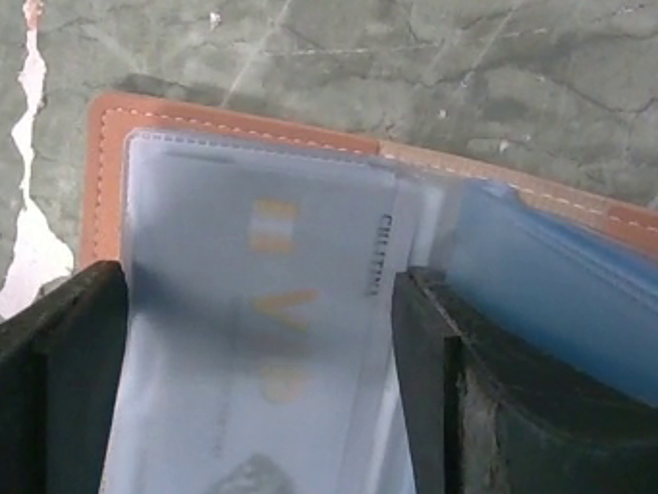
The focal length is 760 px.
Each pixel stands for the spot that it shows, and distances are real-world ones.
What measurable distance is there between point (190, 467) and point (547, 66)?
0.115 m

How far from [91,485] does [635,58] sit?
11.6 cm

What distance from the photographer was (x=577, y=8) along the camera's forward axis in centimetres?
13.0

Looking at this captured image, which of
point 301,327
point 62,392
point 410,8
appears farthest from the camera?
point 301,327

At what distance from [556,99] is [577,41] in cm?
1.1

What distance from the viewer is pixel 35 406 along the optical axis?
9.6cm

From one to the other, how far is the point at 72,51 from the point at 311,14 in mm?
52

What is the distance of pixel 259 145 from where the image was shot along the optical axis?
14.7cm

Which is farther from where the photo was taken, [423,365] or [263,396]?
[263,396]

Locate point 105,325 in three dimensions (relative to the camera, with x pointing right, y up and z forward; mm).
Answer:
(-39, -13, 131)

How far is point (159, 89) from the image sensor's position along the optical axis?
15.1cm

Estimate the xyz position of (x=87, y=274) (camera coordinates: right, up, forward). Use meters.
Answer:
(-0.044, -0.005, 0.136)

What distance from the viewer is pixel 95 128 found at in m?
0.156

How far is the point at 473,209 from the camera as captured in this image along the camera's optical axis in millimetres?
144

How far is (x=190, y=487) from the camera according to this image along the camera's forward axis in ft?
0.578

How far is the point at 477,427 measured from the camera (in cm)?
9.1

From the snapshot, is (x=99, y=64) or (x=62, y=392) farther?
(x=99, y=64)

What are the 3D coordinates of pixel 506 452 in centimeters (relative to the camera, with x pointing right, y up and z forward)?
(1.8, -2.1, 8.0)

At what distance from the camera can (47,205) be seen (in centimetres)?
16.7

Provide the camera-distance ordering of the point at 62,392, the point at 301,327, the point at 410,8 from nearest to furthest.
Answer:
1. the point at 62,392
2. the point at 410,8
3. the point at 301,327

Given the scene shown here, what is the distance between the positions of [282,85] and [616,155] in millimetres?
63

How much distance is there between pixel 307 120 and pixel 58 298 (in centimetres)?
5.8
